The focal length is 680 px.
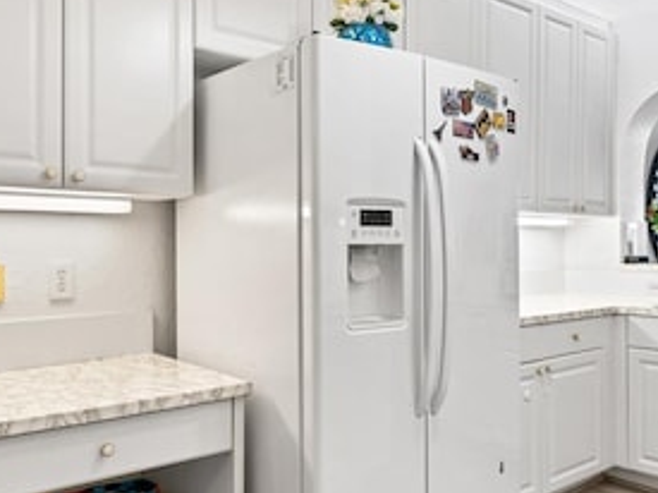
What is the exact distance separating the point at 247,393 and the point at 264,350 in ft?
0.45

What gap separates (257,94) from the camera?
6.48ft

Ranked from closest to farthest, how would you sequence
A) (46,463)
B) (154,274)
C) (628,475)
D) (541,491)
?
(46,463) < (154,274) < (541,491) < (628,475)

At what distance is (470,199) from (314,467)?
3.09 feet

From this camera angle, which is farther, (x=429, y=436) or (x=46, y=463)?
(x=429, y=436)

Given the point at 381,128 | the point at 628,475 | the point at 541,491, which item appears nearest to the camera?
the point at 381,128

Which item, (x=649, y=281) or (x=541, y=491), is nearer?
(x=541, y=491)

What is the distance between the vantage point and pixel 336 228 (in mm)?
1819

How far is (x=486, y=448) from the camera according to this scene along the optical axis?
86.9 inches

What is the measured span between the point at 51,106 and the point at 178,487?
1238mm

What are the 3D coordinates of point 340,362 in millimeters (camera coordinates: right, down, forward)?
(31, 311, 1824)

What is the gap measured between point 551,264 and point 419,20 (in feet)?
6.19

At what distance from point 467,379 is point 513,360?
9.8 inches

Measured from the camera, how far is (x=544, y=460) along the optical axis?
2.86 meters

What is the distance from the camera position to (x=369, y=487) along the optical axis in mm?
1881

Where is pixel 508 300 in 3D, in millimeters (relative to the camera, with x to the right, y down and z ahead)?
(596, 179, 2281)

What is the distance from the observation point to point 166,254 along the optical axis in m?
2.44

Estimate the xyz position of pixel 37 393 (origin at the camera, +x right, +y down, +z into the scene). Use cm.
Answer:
(-78, 39, 180)

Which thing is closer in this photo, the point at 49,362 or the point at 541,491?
the point at 49,362

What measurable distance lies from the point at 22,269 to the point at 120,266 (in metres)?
0.32

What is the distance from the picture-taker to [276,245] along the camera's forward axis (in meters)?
1.90

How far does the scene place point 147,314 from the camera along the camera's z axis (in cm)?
239

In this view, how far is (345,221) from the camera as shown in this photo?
1.84m
